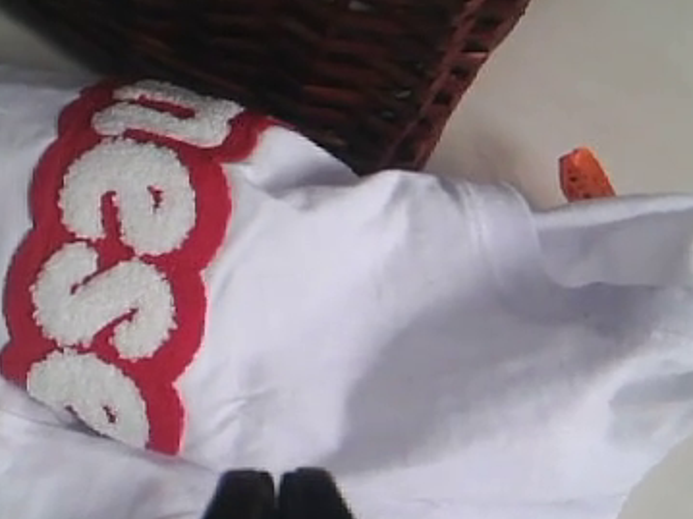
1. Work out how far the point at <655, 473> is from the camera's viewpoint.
The camera is 38.2 centimetres from the point at <655, 473>.
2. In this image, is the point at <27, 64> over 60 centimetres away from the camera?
Nope.
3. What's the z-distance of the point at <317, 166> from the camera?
I'd say 33.7 centimetres.
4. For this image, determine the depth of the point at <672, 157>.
46.5 centimetres or so.
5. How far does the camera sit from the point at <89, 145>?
30.8 centimetres, roughly.
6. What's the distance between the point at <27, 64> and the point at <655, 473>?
I get 31.3 centimetres.
